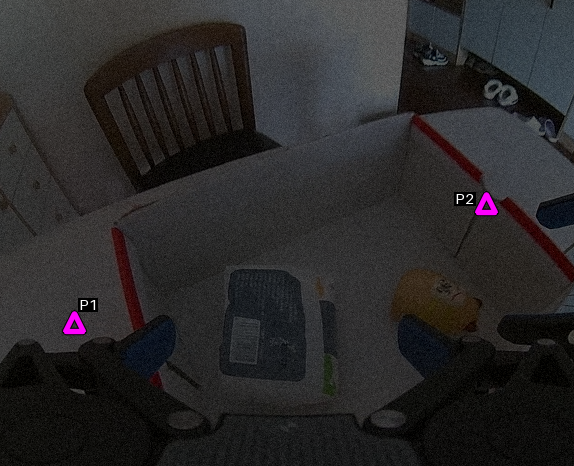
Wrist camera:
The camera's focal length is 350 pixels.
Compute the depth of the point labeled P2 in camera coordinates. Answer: 9.7 in
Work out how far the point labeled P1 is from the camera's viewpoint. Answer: 12.0 in
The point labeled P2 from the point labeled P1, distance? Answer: 16.0 in
